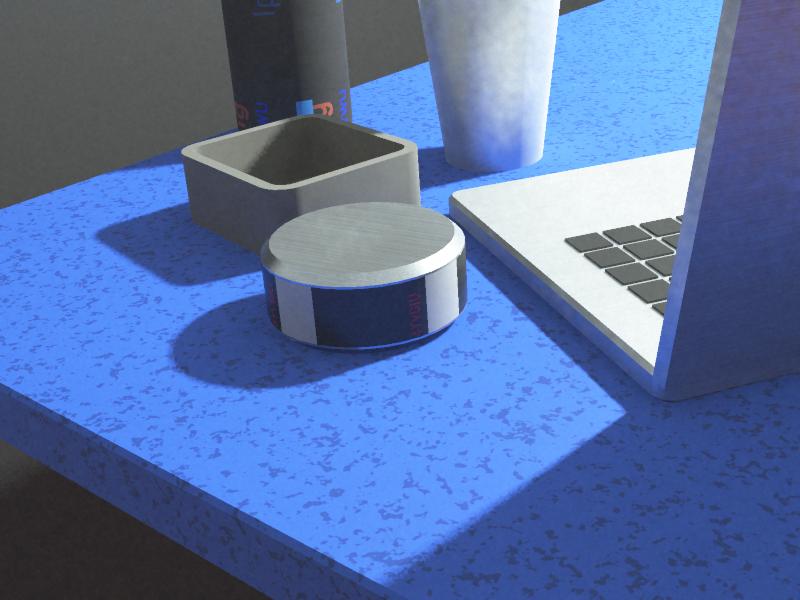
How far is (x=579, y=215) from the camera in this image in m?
0.528

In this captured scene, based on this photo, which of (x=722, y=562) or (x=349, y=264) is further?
(x=349, y=264)

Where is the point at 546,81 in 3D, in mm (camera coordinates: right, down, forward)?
(81, -121, 617)

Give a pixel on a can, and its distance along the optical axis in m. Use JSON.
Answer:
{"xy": [365, 277], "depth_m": 0.426}

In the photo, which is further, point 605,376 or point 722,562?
point 605,376

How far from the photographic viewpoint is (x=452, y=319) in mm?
452

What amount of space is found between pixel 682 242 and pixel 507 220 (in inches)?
7.04

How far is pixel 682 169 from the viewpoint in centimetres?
57.6

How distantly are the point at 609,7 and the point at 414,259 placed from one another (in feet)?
2.160

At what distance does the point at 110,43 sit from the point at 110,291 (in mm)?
533

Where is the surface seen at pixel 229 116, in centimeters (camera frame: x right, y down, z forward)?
(-16.9, -18.2, 110.5)

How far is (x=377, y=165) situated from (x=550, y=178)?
96 mm

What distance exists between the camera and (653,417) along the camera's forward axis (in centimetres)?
38.6

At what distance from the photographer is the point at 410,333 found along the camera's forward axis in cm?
43.8

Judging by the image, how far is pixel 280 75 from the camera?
0.671 metres

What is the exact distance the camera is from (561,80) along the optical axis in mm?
797

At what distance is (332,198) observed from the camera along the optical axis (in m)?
0.529

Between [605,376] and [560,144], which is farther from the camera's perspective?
[560,144]
